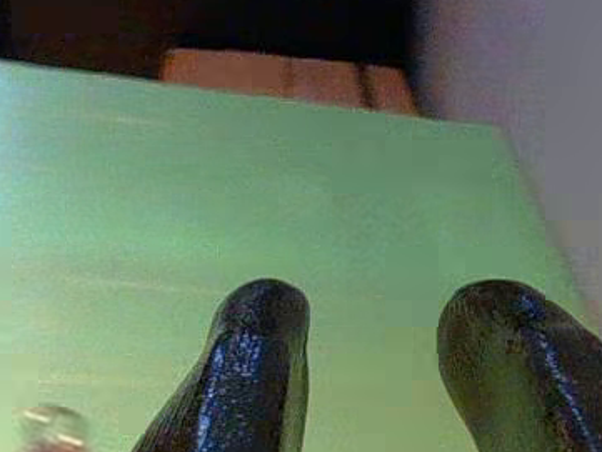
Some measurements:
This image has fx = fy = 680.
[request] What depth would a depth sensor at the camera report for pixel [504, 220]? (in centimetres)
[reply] 47.3 centimeters
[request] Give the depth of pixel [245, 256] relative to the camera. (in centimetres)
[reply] 41.3 centimeters
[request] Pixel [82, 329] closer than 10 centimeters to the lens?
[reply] no
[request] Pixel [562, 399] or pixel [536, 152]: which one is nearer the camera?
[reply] pixel [562, 399]
